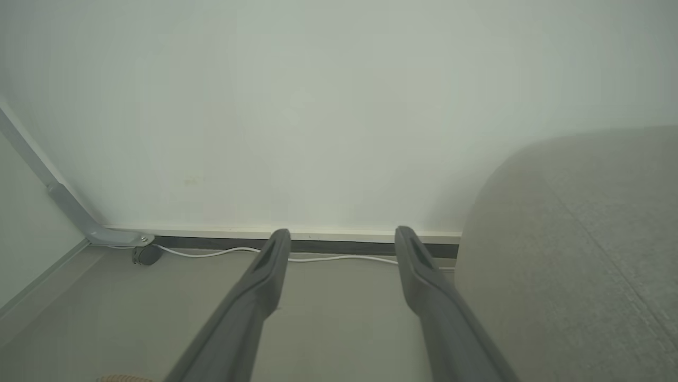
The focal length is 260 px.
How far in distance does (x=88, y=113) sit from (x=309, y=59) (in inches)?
19.67

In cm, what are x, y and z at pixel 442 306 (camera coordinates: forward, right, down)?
(7.3, 2.9, 2.7)

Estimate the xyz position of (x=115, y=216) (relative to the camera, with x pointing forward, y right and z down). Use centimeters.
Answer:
(74.3, -64.1, 1.3)

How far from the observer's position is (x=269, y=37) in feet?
1.285

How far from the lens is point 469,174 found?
1.567ft

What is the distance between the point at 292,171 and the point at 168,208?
383mm

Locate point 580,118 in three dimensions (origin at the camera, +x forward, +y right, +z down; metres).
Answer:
(0.385, 0.372, -0.142)

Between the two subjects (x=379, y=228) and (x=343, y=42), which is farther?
(x=379, y=228)

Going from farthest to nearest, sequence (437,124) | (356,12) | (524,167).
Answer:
(437,124)
(356,12)
(524,167)

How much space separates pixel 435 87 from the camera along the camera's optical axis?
1.298 feet

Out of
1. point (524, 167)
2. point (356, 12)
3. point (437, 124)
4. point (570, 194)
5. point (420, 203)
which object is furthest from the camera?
point (420, 203)

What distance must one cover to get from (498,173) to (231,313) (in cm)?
34.0

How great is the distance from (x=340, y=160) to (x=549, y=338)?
404mm

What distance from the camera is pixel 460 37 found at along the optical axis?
350 mm

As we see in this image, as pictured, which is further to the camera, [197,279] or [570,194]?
[197,279]

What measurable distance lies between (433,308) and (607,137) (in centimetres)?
31.2

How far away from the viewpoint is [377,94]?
0.417 m

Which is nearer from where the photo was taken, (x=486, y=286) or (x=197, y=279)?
(x=486, y=286)

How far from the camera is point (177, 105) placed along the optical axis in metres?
0.489

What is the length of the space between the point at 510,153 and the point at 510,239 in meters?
0.270

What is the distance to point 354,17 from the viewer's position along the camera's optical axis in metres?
0.358

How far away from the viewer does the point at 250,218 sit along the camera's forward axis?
651 mm

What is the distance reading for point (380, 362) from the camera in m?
0.441
